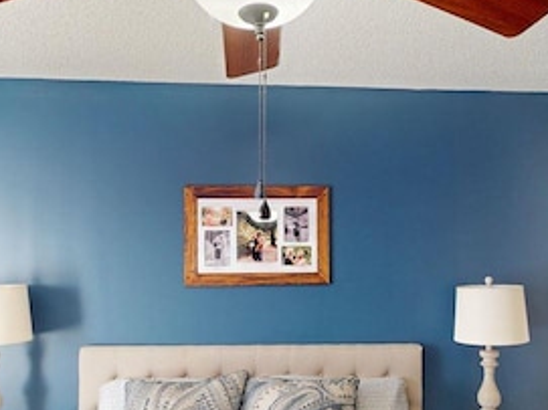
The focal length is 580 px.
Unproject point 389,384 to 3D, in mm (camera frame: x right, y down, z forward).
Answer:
(501, 780, 2434)

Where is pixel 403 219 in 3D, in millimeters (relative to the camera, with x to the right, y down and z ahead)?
(632, 75, 2809)

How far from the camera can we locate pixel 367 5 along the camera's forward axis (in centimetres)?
205

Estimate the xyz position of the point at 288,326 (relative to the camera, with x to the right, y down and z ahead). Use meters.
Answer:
(0.07, 0.58, 2.75)

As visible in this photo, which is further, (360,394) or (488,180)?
(488,180)

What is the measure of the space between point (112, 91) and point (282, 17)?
2.00 m

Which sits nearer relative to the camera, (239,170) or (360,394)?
(360,394)

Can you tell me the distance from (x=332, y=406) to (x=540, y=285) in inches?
51.0

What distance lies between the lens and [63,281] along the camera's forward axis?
276 cm

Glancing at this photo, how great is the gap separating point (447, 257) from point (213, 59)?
4.64 ft

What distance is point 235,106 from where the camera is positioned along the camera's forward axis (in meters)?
2.87

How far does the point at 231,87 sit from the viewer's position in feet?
9.44

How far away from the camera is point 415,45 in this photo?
239cm

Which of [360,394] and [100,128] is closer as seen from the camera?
[360,394]

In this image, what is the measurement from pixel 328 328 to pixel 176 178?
101 cm

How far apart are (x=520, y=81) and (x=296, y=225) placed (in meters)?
1.25

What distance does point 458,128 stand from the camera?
287 cm

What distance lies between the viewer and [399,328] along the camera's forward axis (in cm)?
274

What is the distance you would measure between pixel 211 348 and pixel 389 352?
84 cm

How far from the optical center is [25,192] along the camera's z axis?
111 inches

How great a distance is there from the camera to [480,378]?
8.87 ft
